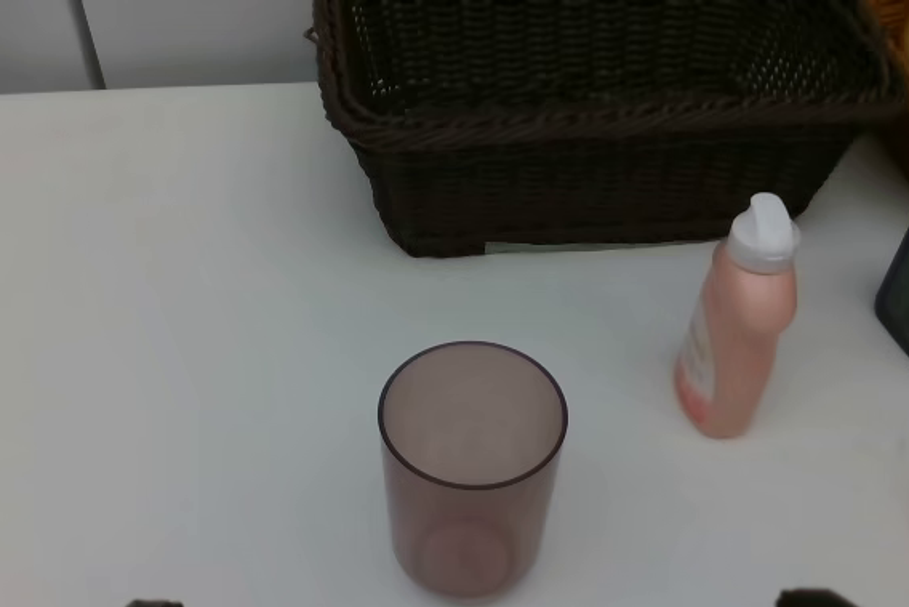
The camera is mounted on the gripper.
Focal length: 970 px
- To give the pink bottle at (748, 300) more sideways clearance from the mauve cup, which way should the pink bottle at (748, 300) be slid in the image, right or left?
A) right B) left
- A) right
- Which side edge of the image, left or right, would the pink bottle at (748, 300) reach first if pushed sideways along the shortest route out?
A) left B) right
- B) right
